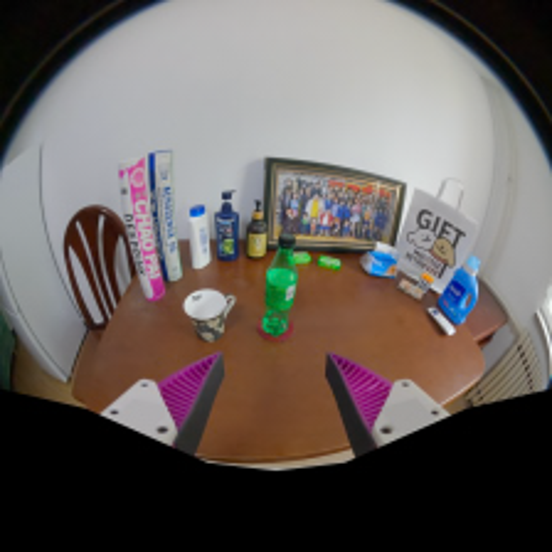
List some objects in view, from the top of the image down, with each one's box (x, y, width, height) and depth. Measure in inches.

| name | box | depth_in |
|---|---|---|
| pink and white box | [118, 155, 47, 146] | 13.6 |
| framed group photo | [264, 158, 143, 93] | 31.3 |
| white gift bag | [397, 180, 81, 113] | 25.9 |
| dark blue pump bottle | [214, 190, 25, 71] | 26.0 |
| white bottle | [190, 205, 22, 64] | 26.4 |
| green plastic bottle | [261, 234, 37, 104] | 15.7 |
| blue tissue pack | [360, 244, 39, 34] | 29.1 |
| patterned white mug | [182, 288, 55, 55] | 19.1 |
| red round coaster | [256, 320, 37, 23] | 20.4 |

